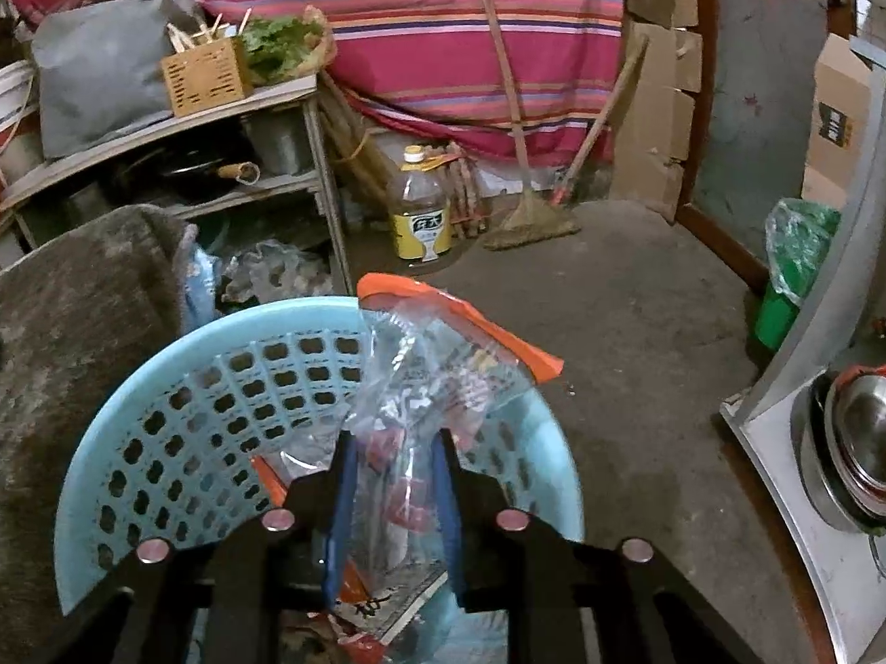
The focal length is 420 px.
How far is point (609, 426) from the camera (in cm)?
72.5
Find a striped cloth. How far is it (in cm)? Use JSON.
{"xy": [401, 38], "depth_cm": 93.6}
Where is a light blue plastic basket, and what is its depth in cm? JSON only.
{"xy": [160, 463], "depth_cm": 22.6}
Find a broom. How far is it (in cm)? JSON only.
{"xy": [533, 222], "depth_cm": 117.7}
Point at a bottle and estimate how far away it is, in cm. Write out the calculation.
Location: (416, 198)
Opposite edges: (390, 211), (448, 203)
Apparent size = √((448 − 390)² + (211 − 203)²) = 59 px
Real size ≈ 14.9 cm
Distance from the camera = focal length × real size / apparent size = 420 × 14.9 / 59 = 106.1 cm
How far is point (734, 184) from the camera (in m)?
0.91
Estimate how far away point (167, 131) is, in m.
0.62
